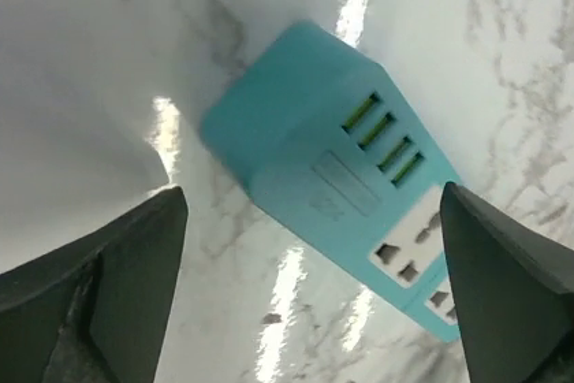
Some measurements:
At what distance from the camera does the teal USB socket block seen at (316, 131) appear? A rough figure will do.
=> 0.14m
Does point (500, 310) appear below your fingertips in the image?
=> yes
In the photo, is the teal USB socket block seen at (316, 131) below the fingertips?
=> no
